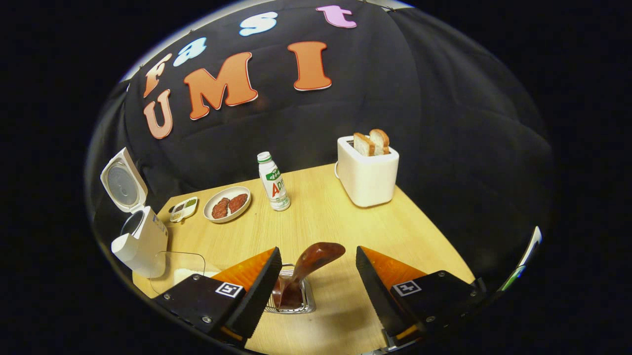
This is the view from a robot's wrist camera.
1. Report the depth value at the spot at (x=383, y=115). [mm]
655
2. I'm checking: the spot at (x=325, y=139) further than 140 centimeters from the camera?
No.
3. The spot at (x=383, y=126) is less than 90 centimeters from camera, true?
Yes.
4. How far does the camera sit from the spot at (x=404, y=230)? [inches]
13.2
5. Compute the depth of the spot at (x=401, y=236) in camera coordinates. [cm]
32.1
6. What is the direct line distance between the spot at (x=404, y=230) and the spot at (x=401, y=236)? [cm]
2.5
